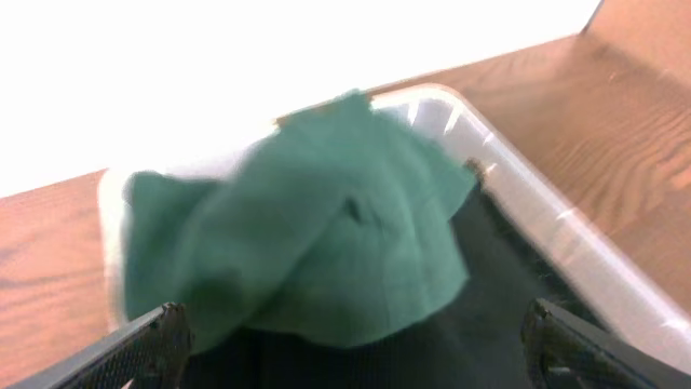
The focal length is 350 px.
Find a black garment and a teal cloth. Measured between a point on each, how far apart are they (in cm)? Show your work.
Black garment: at (459, 350), depth ≈ 18.1 cm
Teal cloth: at (300, 249), depth ≈ 16.9 cm
Difference in the image plane ≈ 9.7 cm
Depth difference = 18.1 - 16.9 = 1.2 cm
Straight-line distance = sqrt(difference in the image plane^2 + depth difference^2) = sqrt(9.7^2 + 1.2^2) = 9.8 cm
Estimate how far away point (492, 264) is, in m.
0.209
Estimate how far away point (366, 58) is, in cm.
49.3
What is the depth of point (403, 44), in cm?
50.8
